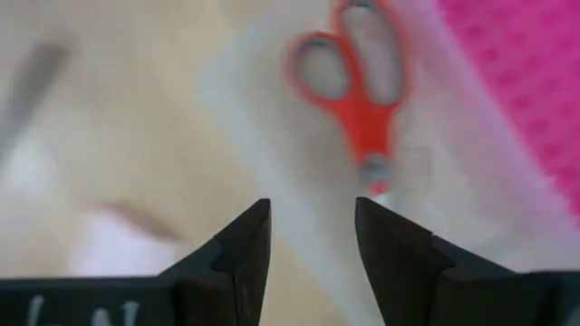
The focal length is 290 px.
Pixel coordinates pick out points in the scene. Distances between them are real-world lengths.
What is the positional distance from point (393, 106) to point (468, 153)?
5.5 centimetres

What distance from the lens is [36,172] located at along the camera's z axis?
264mm

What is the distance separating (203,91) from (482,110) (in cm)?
19.1

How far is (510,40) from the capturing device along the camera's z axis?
171mm

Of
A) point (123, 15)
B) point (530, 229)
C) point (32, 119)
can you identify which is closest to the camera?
point (530, 229)

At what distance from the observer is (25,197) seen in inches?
10.62

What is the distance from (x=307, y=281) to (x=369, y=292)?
4.5 centimetres

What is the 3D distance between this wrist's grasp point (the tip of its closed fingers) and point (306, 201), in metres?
0.102

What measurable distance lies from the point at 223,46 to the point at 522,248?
24.2cm

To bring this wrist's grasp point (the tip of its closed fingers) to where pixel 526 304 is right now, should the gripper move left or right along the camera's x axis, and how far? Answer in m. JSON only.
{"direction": "right", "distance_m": 0.022}

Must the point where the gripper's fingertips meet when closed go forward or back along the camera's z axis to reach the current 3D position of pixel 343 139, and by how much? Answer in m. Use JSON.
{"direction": "forward", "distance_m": 0.090}

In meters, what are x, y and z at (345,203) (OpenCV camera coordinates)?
(0.041, 0.029, 0.204)

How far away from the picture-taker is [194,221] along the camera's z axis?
0.766ft

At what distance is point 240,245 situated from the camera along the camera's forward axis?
6.7 cm

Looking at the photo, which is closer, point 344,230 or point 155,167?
point 344,230

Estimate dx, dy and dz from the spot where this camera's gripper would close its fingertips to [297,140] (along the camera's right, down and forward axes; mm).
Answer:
(-3, -34, 98)

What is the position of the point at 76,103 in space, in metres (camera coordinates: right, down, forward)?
(-0.181, -0.050, 0.247)

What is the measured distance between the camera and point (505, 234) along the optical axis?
182mm

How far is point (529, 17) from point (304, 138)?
15.0 centimetres

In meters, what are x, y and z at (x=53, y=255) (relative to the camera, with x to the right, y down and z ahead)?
(-0.219, 0.088, 0.270)

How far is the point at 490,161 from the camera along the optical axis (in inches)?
7.07

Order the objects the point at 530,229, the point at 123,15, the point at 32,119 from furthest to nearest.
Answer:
the point at 32,119, the point at 123,15, the point at 530,229

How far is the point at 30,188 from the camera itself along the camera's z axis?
0.268m

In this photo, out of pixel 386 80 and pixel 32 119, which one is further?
pixel 32 119

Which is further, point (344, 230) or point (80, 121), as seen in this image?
point (80, 121)

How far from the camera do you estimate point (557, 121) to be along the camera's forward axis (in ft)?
0.555

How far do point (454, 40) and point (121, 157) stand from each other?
0.853ft
